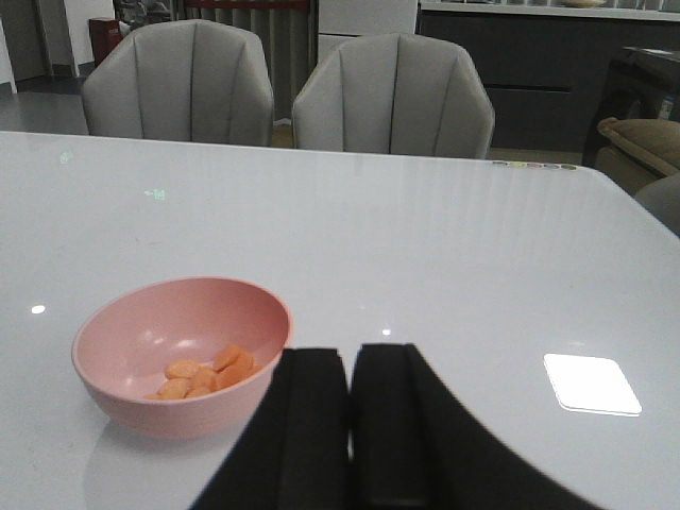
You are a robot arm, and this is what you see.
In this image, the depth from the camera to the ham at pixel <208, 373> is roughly 0.363 m.
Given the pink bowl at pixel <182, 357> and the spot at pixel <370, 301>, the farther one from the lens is the spot at pixel <370, 301>.
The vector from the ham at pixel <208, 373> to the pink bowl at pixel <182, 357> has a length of 0.032 m.
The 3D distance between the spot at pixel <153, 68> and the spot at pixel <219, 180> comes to 0.757 m.
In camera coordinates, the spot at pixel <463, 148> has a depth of 1.244 m.
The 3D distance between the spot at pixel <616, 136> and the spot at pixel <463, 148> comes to 0.602 m.
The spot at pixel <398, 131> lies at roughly 1.335 m from the camera.
